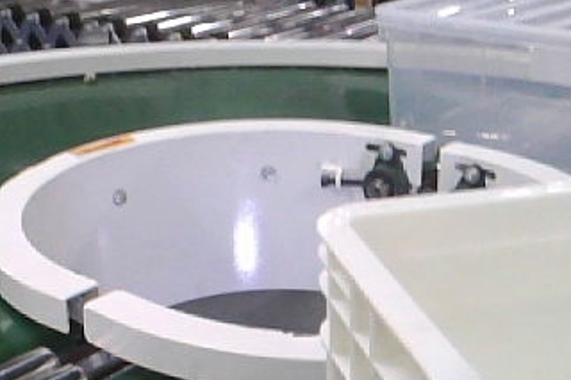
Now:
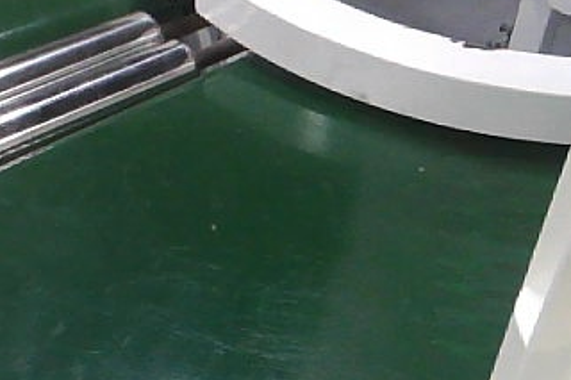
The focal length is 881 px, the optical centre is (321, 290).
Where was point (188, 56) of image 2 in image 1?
[81, 374]
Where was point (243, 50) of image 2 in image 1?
[127, 364]
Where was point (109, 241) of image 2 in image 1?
out of view
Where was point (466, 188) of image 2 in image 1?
out of view
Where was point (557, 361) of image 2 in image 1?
out of view
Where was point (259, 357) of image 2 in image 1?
out of view
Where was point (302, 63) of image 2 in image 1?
[172, 365]
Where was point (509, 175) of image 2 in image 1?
out of view
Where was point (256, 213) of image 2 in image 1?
out of view
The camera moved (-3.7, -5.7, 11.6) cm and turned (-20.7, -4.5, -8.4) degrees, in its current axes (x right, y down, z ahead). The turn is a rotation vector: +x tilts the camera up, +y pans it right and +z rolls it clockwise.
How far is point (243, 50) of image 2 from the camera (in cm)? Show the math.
In image 1: (127, 364)
Lens distortion: small
Without the rotation = (127, 364) rotated by (20.7, 4.5, 8.4) degrees = (208, 16)
Shift in x = 208 - 243 = -35 px
Pixels from centre = 208 - 321 = -113 px
Depth = (focal length * move right - pixels from centre * move ahead) / shift = (881 * (-3.7) - (-113) * 11.6) / (-35) = (-3259.7 - (-1310.8)) / (-35) = -1948.9 / (-35) = 55.7 cm
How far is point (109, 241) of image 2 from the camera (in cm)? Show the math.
In image 1: out of view, so can't triangulate
Depth ≈ 43.2 cm
